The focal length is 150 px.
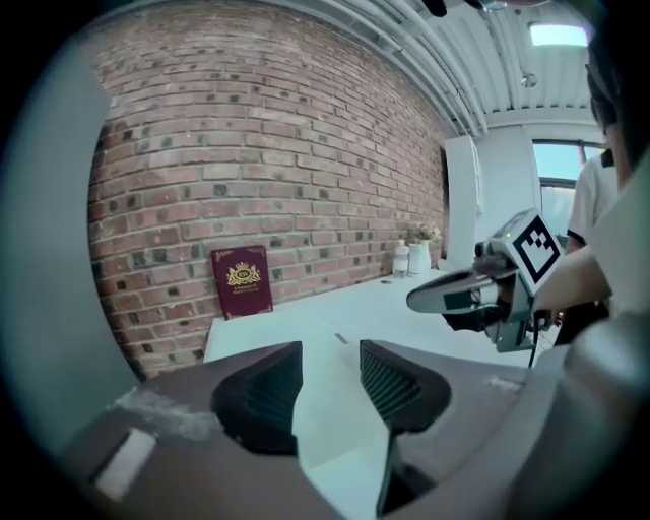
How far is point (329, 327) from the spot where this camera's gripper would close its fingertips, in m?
0.31

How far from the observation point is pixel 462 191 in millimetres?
993

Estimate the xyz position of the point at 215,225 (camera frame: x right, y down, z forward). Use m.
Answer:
(-0.334, -0.110, 0.391)

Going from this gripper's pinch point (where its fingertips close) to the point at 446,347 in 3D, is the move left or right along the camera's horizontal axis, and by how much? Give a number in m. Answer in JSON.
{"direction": "right", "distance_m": 0.263}

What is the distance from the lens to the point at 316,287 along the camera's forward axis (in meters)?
0.61

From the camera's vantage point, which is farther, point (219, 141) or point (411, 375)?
point (219, 141)

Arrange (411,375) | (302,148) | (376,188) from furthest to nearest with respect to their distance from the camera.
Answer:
1. (376,188)
2. (302,148)
3. (411,375)

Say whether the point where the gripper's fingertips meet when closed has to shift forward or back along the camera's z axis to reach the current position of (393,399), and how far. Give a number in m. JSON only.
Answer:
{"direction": "back", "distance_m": 0.051}

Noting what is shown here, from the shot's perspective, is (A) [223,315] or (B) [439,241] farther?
(B) [439,241]

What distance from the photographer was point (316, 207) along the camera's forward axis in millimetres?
554

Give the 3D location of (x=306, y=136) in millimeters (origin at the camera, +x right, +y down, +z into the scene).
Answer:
(-82, -474, 476)

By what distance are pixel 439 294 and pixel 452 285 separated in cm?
1.9

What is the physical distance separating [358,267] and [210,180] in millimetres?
661

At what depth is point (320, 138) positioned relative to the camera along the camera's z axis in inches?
19.87

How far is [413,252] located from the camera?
2.416 ft

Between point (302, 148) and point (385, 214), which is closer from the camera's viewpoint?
point (302, 148)

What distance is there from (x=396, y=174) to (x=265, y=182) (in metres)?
0.72

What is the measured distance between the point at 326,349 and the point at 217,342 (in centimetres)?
27.0

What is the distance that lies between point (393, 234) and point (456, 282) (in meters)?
0.73

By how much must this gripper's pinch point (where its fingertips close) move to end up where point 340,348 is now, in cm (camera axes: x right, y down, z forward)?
(2.0, 13.7, 20.3)

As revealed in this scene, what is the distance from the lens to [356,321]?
415 mm

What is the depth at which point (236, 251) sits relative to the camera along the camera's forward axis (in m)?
0.40

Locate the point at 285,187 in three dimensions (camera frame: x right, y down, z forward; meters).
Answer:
(-0.144, -0.257, 0.480)

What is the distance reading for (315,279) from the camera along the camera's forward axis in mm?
603

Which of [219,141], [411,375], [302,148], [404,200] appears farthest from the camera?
[404,200]

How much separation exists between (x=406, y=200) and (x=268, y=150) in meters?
0.80

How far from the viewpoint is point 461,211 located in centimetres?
103.3
